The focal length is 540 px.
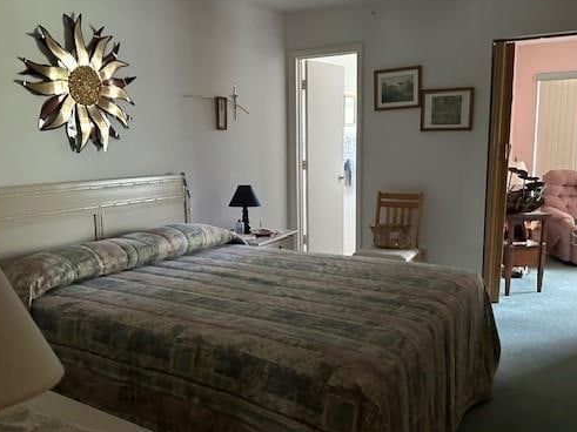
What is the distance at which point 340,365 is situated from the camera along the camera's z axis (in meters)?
1.63

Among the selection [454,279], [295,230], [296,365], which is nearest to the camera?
[296,365]

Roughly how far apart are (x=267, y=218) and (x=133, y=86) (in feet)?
6.05

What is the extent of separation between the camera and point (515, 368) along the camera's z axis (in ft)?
10.3

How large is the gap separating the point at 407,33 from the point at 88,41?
101 inches

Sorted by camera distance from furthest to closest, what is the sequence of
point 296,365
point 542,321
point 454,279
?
point 542,321, point 454,279, point 296,365

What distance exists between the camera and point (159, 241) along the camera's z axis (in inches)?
123

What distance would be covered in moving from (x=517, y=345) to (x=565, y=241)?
273 cm

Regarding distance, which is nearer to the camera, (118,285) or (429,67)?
(118,285)

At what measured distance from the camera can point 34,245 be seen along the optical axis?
296cm

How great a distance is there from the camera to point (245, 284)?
2576 mm

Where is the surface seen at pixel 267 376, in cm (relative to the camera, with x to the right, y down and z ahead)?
(-7, 51, 169)

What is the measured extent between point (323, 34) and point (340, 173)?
1.50 m

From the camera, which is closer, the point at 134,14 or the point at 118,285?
the point at 118,285

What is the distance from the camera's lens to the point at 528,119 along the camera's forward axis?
6.97m

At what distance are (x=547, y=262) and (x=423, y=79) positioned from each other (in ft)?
8.97

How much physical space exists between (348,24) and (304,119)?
95cm

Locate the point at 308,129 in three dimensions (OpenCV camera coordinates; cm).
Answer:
(20, -84, 528)

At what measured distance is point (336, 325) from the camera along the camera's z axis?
196cm

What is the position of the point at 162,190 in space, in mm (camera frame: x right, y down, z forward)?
(-862, -172, 3751)

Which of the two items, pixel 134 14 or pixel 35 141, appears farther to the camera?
pixel 134 14

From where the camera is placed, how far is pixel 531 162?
7.04 metres

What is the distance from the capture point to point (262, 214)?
4.94m
